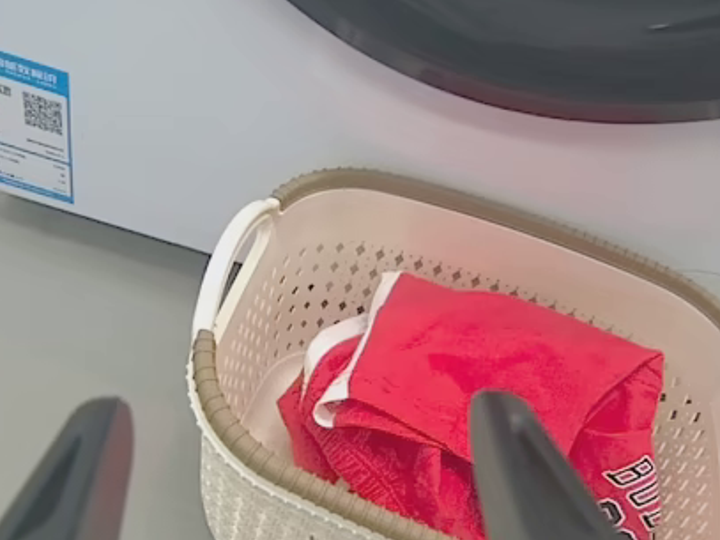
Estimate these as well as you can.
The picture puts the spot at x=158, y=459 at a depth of 47.2 cm.
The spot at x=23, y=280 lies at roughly 51.3 cm from the camera.
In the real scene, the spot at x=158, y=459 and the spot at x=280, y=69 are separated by 22.2 cm, point to point.
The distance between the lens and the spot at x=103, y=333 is 51.0 cm.
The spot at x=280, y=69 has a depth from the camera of 46.1 cm.
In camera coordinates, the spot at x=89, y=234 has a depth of 55.8 cm.
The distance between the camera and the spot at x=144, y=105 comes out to 48.9 cm.
